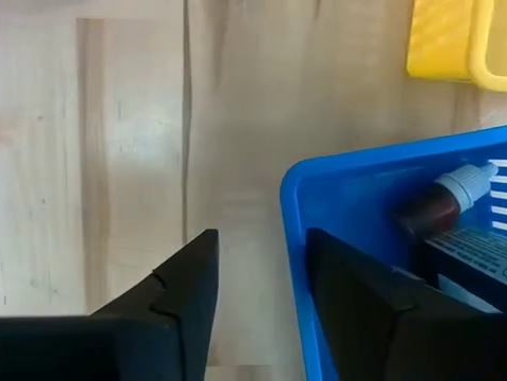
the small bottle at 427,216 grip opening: 0.016 meters.
